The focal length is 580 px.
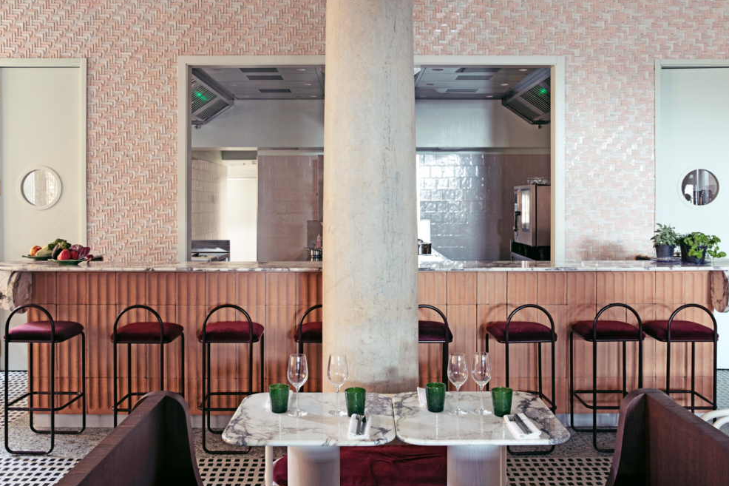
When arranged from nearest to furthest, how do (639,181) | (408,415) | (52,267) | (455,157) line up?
(408,415) < (52,267) < (639,181) < (455,157)

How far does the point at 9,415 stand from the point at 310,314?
2279 mm

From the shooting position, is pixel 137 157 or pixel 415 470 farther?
pixel 137 157

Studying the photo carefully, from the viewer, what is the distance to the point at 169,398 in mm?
1900

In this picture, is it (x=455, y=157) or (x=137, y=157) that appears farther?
(x=455, y=157)

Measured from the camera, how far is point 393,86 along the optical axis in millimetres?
2897

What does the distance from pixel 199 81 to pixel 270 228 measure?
219 centimetres

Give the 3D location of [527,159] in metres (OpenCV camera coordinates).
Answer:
(2.33, -1.20, 8.21)

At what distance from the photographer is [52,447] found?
351 centimetres

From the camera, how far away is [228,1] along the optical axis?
490cm

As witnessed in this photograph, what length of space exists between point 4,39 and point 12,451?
3537 mm

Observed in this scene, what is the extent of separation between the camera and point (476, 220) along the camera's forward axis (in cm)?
829

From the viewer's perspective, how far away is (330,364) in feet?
7.37

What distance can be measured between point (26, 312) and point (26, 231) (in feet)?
2.70

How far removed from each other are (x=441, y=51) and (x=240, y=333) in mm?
2955

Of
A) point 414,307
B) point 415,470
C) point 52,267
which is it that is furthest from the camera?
point 52,267

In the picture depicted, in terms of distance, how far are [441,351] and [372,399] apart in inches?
67.8

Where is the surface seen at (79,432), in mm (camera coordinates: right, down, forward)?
(-1873, 1243, 3825)

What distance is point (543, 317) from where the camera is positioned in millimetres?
4022

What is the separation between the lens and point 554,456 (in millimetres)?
3464

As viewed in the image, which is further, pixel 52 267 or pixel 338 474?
pixel 52 267

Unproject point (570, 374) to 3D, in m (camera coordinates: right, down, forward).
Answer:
(1.39, 0.89, 3.92)

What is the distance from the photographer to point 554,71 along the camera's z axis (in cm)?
493
